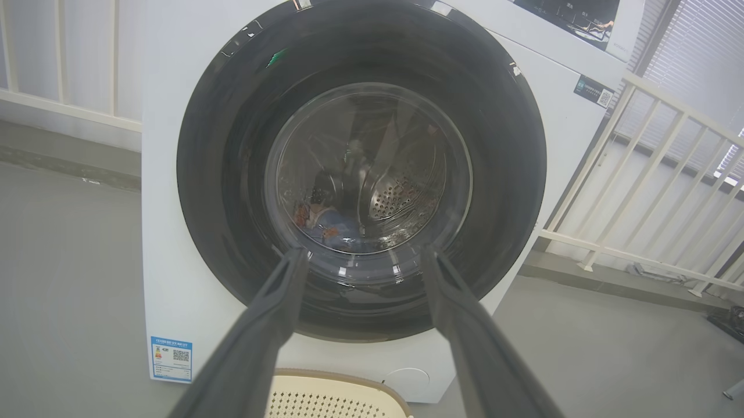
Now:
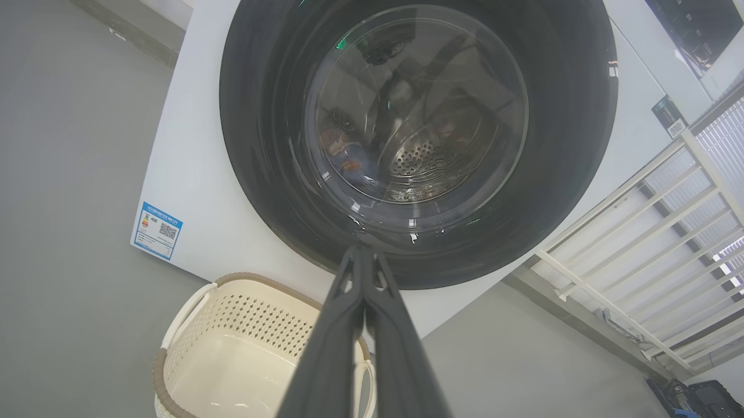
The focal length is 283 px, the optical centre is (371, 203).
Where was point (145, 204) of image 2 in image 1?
[153, 338]
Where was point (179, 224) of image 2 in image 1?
[189, 345]
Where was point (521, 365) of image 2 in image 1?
[574, 354]
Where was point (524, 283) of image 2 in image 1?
[543, 268]
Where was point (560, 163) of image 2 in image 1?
[511, 168]
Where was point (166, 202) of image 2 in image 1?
[170, 330]
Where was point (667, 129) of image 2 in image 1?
[597, 102]
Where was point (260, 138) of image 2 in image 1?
[235, 244]
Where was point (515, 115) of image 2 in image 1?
[454, 142]
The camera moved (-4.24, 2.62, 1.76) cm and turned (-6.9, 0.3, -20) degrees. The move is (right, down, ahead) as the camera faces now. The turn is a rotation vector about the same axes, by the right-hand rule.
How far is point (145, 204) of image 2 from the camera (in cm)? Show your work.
Match in image 1: (153, 338)
Lens distortion: too large to triangulate
Depth by eye ~ 42.8 cm
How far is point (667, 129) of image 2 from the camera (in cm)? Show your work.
Match in image 1: (597, 102)
Lens distortion: too large to triangulate
Depth by eye ~ 35.0 cm
